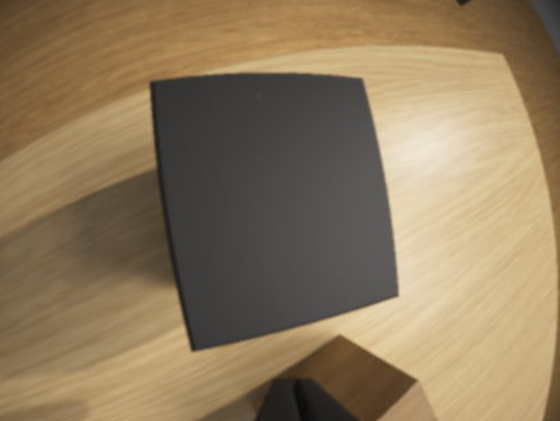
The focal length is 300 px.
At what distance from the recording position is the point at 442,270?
18.2cm

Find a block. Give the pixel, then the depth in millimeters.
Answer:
[271, 201], 63 millimeters

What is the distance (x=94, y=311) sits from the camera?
11.5 cm

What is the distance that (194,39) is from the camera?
2.695 feet

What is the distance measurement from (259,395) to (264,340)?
1.30 inches

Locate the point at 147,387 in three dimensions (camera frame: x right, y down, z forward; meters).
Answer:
(-0.066, 0.087, 0.118)

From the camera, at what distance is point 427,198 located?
0.181m

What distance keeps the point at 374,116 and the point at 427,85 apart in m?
0.067

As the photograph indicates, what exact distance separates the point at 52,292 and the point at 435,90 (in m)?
0.279

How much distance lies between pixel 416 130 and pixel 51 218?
221 mm

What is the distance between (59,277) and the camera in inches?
4.37

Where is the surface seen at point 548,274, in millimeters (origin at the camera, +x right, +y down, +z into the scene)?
(330, 61, 250)

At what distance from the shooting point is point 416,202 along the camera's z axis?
17.7 centimetres

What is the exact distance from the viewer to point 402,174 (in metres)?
0.175

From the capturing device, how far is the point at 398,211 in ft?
0.564
